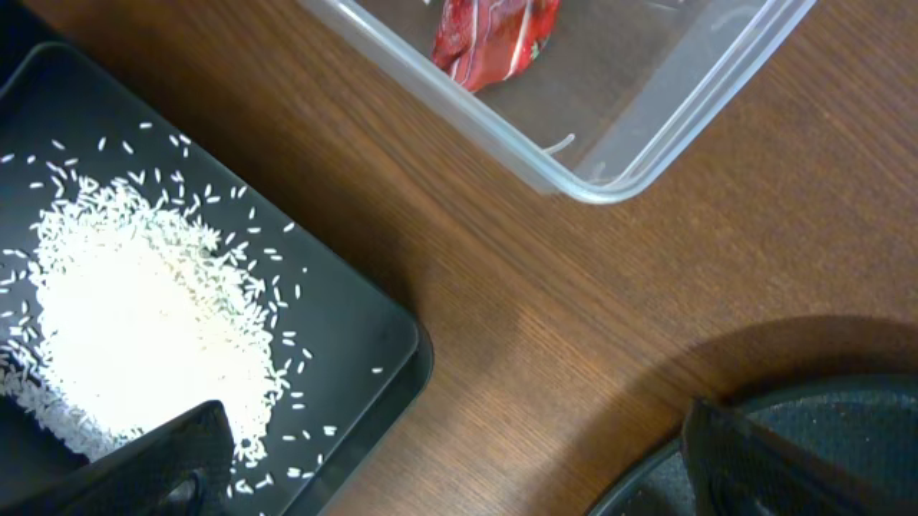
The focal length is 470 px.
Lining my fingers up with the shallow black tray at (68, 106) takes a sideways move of 20.0 cm to the left.
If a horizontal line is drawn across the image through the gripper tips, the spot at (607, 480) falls below it.
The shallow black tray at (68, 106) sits 23.5 cm from the camera.
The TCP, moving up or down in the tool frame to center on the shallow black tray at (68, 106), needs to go 3.9 cm up.
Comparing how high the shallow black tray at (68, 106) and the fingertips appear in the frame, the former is higher.
